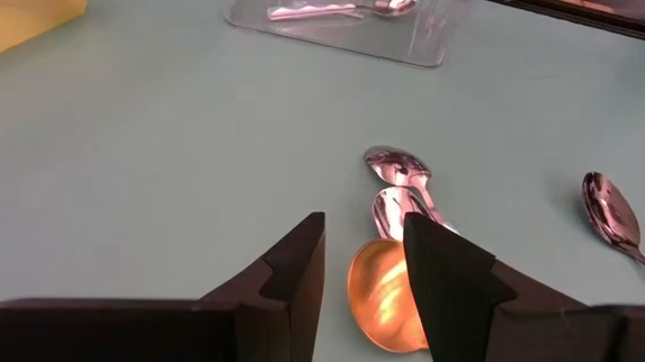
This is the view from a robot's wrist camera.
L/R of the gold spoon located at (x=383, y=295) w.r.t. gripper: right
planar TCP move to the silver spoon located at (x=338, y=8) (cm): left: 0.3, up: 7.8
remaining stroke from fingertips to the gold spoon located at (x=383, y=295) (cm): 3.5
axial distance tip to the silver spoon located at (x=338, y=8) (cm): 30.7
up-down alignment to the gold spoon located at (x=383, y=295), tool frame (cm): down: 5.4
